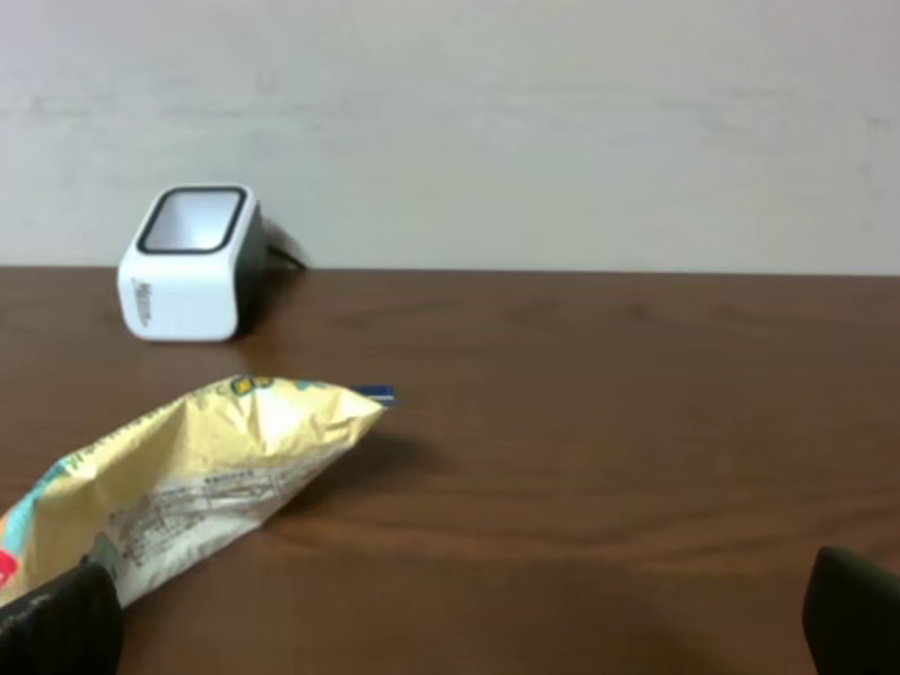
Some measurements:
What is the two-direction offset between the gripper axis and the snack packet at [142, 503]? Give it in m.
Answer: left by 0.128m / down by 0.094m
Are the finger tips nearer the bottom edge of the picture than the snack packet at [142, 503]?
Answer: yes
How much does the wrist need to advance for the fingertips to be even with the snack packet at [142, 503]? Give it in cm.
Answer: ~15.9cm
